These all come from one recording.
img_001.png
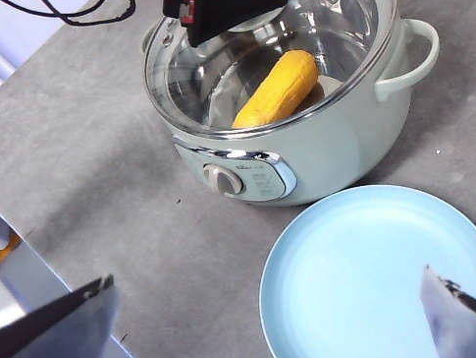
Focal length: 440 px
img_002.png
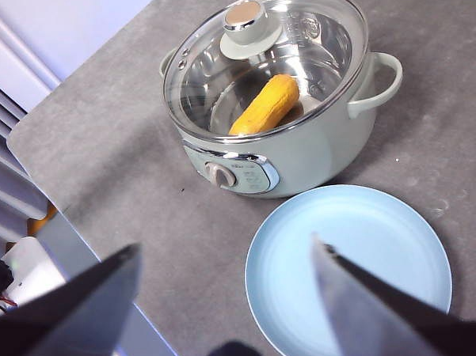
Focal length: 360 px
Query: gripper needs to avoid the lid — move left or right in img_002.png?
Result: left
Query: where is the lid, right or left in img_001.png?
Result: right
